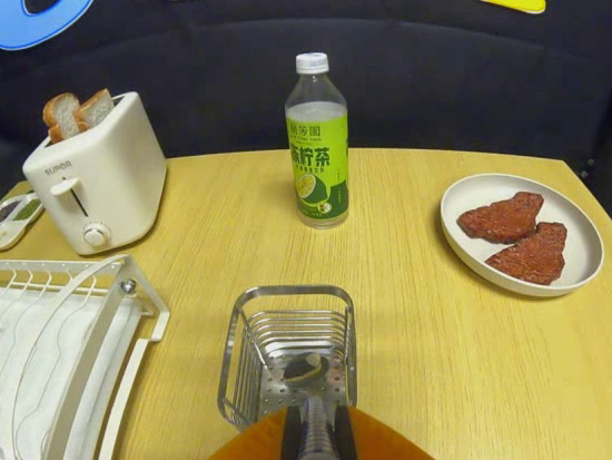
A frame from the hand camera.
Q: If the image is given a quarter turn clockwise, would the toaster end up below or above the bottle @ <315, 109>?
A: above
Q: If you covered the left half of this photo with your hand, would most of the toaster still be visible?
A: no
